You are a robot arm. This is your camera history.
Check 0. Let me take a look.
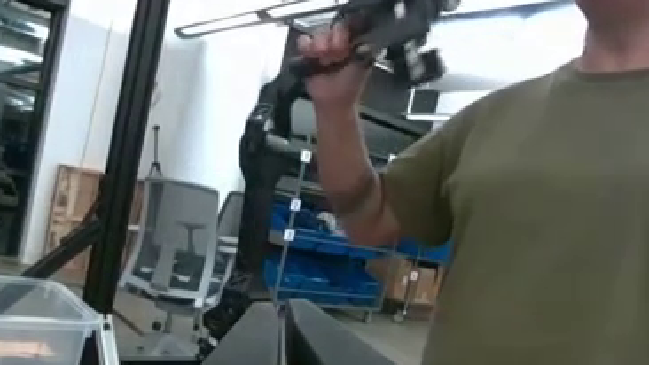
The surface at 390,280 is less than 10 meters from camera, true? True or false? true
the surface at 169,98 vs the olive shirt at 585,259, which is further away surface at 169,98
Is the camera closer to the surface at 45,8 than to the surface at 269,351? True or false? false
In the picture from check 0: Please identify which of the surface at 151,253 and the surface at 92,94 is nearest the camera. surface at 151,253
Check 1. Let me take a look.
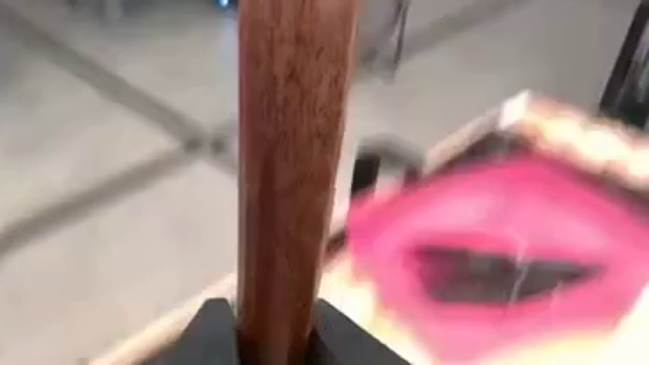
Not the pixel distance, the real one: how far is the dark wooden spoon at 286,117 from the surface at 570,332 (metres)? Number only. 0.57
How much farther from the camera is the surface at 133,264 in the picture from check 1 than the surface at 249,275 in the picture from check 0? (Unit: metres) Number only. 0.89
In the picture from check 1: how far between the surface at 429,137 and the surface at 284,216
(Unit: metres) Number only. 2.43
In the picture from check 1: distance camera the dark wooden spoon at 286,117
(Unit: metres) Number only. 0.07
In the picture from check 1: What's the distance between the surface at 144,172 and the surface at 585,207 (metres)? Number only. 1.81
